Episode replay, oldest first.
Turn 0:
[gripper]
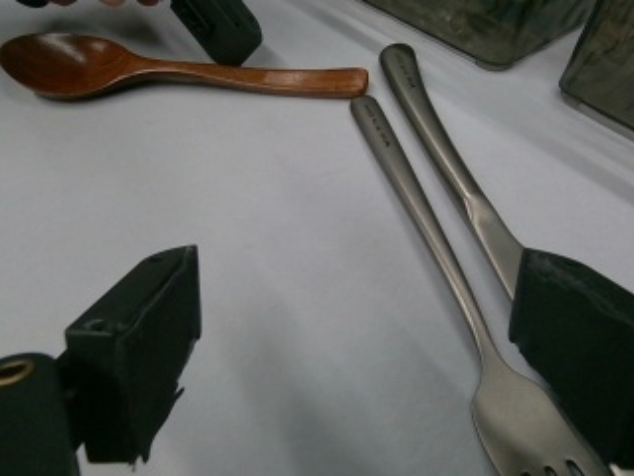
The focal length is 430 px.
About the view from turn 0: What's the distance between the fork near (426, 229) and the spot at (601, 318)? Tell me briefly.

They're about 8.1 cm apart.

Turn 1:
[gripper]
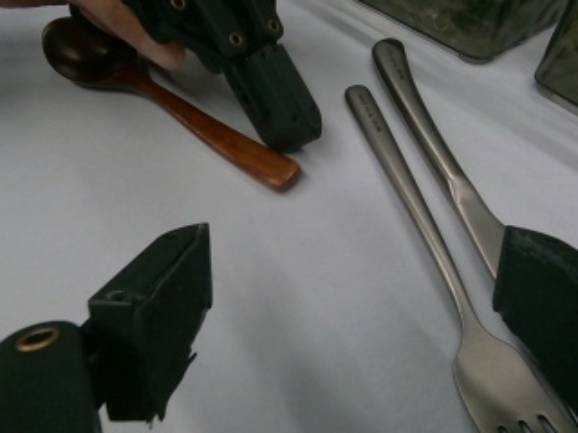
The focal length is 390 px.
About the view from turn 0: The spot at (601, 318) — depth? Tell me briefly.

It's about 7.0 cm away.

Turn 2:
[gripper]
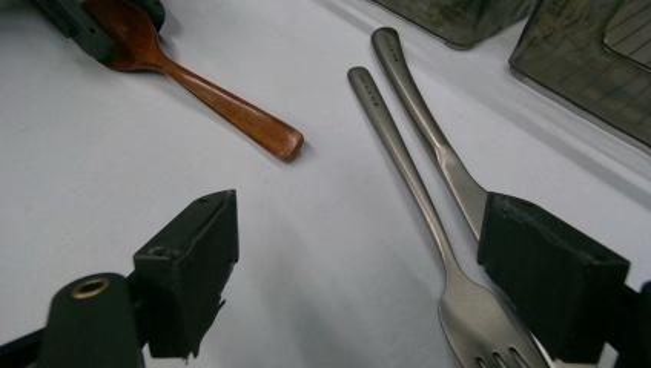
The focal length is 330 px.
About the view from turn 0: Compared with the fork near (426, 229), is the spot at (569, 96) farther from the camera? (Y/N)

Y

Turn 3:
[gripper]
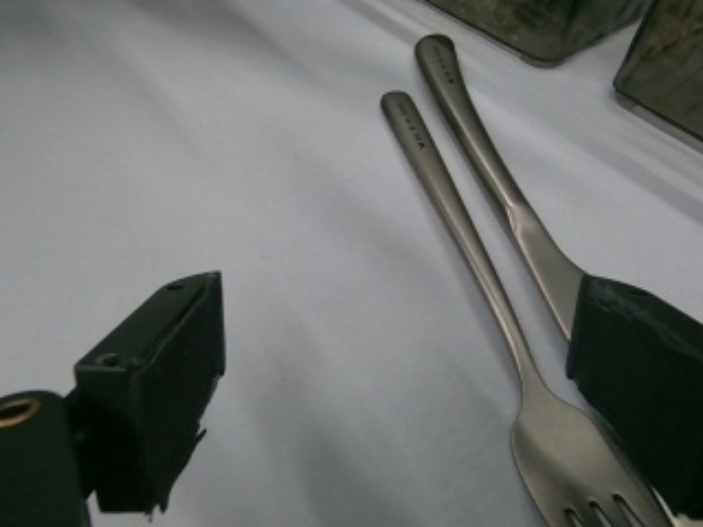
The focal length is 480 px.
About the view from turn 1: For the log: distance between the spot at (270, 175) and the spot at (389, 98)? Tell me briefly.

It comes to 7.6 cm.

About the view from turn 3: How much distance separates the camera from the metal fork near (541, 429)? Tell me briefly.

The metal fork near (541, 429) sits about 11.5 cm away.

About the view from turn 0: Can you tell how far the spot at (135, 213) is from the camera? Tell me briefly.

Depth: 16.7 cm.

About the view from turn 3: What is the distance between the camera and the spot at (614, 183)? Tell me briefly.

It's 16.3 cm away.

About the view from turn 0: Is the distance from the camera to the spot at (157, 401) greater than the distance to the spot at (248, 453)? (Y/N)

N

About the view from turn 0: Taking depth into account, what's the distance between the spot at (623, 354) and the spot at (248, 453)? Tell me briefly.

Roughly 8.9 cm in a straight line.

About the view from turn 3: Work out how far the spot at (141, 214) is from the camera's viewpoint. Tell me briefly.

I'd say 16.5 cm.

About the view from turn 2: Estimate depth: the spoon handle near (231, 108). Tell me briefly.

Looks like 17.5 cm.

